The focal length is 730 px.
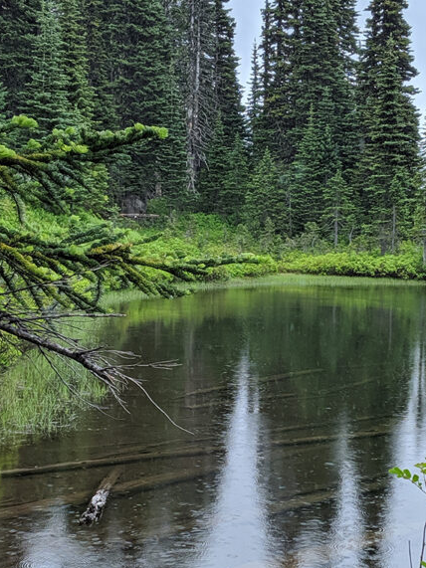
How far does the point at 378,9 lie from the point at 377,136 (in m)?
10.6

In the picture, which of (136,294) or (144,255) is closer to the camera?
(144,255)

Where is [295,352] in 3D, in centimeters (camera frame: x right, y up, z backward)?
(205, -171, -1809)

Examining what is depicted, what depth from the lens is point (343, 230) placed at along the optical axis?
156 feet

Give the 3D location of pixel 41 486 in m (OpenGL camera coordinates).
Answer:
(-2.03, -2.40, -8.67)

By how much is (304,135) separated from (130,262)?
49837mm

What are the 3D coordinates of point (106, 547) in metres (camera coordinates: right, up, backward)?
(-1.04, -2.58, -7.11)

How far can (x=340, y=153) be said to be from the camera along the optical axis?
52.0 m

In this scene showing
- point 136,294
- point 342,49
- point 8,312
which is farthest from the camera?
point 342,49

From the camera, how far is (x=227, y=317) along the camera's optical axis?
24.1 meters

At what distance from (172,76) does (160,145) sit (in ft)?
22.6

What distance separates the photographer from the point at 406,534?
24.7 ft

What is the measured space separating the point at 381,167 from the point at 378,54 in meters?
9.61

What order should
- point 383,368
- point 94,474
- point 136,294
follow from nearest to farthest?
point 94,474
point 383,368
point 136,294

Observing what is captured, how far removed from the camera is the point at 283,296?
32.1 metres

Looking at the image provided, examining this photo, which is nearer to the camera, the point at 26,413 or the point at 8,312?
the point at 8,312

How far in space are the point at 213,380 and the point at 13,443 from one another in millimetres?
5269

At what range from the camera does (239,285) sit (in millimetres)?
37074

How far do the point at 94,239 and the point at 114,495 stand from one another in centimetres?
547

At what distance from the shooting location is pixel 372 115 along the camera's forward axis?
4785 centimetres

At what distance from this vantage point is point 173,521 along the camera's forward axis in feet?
25.8

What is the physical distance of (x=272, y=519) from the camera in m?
7.95

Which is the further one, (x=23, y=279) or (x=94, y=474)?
(x=94, y=474)
